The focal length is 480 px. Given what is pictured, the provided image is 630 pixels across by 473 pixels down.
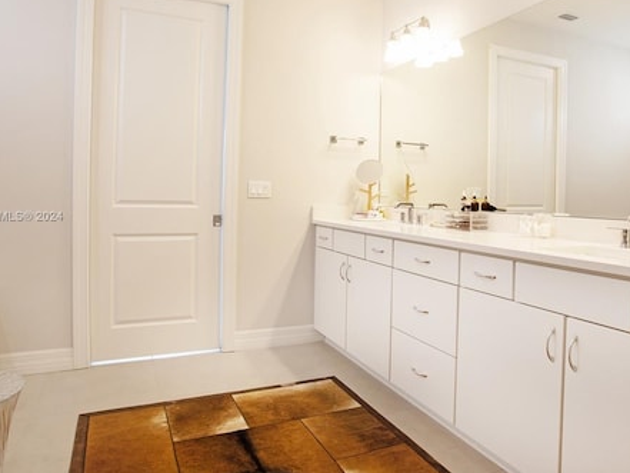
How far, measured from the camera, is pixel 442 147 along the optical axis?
2985mm

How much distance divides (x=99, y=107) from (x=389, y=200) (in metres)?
1.99

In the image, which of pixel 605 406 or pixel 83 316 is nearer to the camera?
pixel 605 406

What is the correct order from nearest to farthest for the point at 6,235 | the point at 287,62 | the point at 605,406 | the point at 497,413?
the point at 605,406 → the point at 497,413 → the point at 6,235 → the point at 287,62

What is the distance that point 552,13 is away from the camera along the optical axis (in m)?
2.15

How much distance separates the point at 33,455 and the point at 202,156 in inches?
72.6

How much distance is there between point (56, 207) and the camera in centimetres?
283

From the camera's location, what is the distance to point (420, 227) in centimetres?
270

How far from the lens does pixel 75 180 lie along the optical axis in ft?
9.28

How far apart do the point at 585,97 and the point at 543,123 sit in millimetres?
240

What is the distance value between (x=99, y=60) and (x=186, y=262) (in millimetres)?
1329

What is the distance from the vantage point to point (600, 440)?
1.35 m

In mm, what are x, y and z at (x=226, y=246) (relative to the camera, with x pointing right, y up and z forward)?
(-580, -62, 3187)

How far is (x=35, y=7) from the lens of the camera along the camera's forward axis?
107 inches

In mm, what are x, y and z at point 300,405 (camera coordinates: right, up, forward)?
(-67, -839, 2426)

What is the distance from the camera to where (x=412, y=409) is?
239 centimetres

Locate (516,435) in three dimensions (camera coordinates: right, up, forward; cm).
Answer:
(70, -68, 165)

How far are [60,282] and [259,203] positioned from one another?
4.18 feet

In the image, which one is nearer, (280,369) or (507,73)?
(507,73)

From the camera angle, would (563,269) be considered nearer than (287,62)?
Yes

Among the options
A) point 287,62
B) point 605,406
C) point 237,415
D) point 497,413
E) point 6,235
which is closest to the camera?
point 605,406

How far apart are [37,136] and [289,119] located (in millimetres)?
1519

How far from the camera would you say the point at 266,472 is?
185 cm
